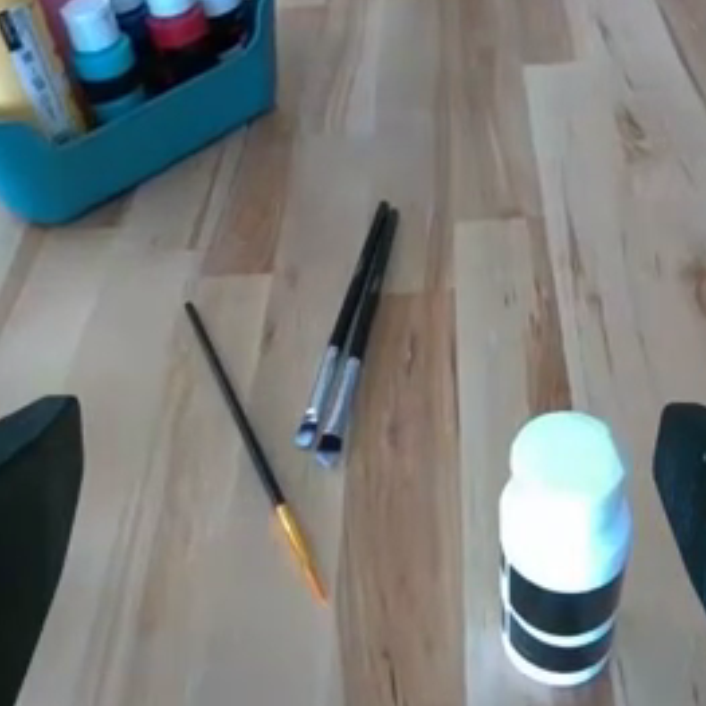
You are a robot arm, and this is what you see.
width of the white-capped bottle seen at (x=562, y=500): 3.1 cm
estimated depth of the white-capped bottle seen at (x=562, y=500): 20.7 cm
